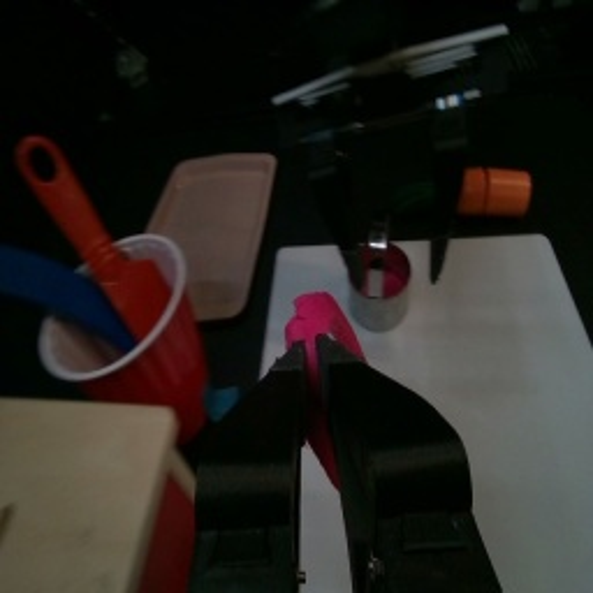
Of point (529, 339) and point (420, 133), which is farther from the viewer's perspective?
point (420, 133)

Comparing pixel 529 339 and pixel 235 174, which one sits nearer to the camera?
pixel 529 339

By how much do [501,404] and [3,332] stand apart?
0.481m

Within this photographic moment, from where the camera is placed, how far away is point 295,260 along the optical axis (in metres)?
0.367

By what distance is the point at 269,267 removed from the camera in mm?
371

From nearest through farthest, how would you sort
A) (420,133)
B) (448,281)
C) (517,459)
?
(517,459) → (448,281) → (420,133)

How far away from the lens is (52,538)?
6.19 inches

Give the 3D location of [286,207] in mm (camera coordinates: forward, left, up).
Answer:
(412, 12, 77)

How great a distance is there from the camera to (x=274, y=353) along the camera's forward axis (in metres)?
0.318

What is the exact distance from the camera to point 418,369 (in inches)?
11.41

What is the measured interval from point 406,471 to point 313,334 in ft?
0.225

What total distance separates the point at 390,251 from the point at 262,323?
124 mm

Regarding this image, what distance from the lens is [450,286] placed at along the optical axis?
1.066 ft

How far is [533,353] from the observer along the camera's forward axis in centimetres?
28.1

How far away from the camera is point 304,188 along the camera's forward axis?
1.390 ft

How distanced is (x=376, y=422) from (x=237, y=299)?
0.917ft

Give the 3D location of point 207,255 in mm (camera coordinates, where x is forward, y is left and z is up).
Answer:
(393, 97, 34)
